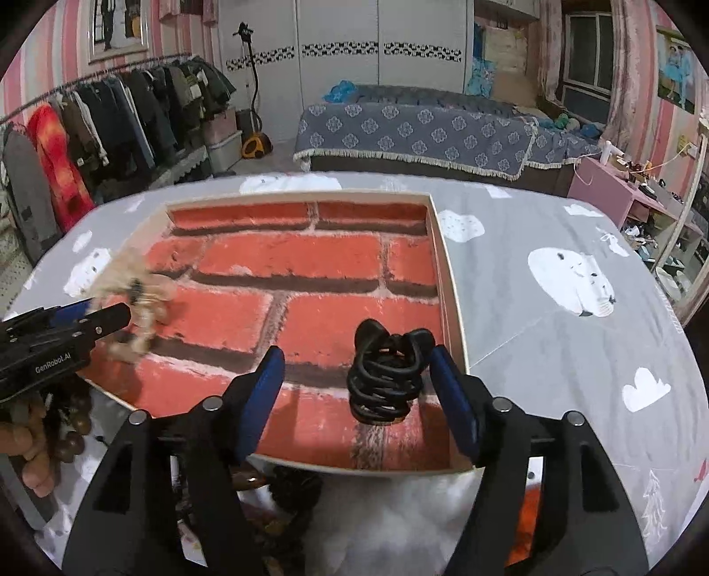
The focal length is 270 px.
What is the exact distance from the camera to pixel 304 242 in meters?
0.26

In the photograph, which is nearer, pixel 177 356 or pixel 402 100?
pixel 177 356

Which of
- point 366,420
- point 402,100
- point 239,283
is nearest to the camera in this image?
point 366,420

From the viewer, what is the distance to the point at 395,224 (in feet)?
0.89

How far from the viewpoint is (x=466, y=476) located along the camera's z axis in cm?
10.7

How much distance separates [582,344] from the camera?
154mm

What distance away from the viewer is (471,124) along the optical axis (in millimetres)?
1144

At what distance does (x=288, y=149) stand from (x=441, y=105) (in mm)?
1744

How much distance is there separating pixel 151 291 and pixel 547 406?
0.972 ft

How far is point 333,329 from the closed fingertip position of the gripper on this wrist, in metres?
0.06

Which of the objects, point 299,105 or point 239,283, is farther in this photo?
point 299,105

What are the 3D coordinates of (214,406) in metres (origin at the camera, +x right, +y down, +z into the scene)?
(-0.043, 0.038, 0.070)

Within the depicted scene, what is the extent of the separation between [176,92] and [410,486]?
7.683 ft

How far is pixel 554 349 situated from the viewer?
0.15 metres

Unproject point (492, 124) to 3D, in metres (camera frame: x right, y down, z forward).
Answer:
(0.722, -0.823, 1.123)

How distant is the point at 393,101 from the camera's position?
2.25 m

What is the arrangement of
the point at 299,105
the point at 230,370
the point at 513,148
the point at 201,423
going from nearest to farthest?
the point at 201,423
the point at 230,370
the point at 513,148
the point at 299,105

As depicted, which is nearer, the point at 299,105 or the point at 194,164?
the point at 194,164

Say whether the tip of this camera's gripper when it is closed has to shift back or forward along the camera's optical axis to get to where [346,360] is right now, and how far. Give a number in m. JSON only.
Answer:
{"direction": "forward", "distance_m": 0.038}

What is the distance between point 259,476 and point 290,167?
264.8cm

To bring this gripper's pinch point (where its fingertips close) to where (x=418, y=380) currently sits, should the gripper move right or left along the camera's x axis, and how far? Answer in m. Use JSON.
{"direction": "right", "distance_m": 0.029}

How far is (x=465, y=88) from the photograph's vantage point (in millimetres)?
2462

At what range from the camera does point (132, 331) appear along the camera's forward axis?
0.600 ft

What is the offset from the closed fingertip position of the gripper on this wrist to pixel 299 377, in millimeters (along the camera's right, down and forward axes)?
(-35, 22, 30)

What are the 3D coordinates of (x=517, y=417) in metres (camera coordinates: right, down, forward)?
(0.049, 0.041, 0.065)

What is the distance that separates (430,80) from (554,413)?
3.47 meters

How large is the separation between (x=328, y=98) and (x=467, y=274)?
8.133 ft
